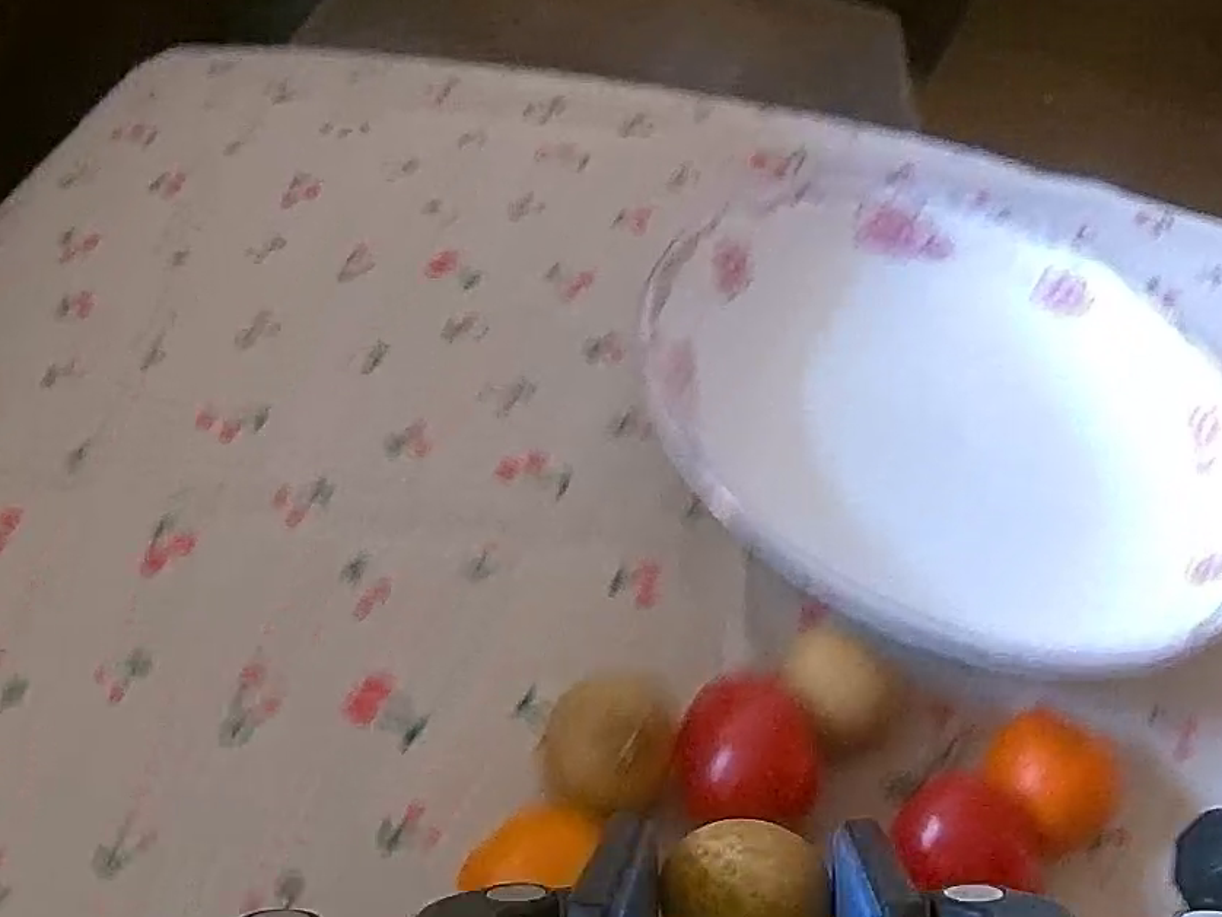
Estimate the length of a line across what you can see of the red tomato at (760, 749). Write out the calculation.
Physical span ≈ 2.9 cm
Endpoints: (676, 747), (820, 752)
Span in pixels = √((820 - 676)² + (752 - 747)²) = 144 px
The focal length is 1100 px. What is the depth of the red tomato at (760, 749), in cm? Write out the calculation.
Distance from the camera = focal length · physical span / span in pixels = 1100 · 2.9 / 144 = 22.2 cm
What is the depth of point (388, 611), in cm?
23.7
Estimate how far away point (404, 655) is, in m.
0.23
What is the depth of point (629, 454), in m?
0.28
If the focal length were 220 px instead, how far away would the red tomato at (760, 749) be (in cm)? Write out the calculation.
Distance from the camera = focal length · physical span / span in pixels = 220 · 2.9 / 144 = 4.4 cm
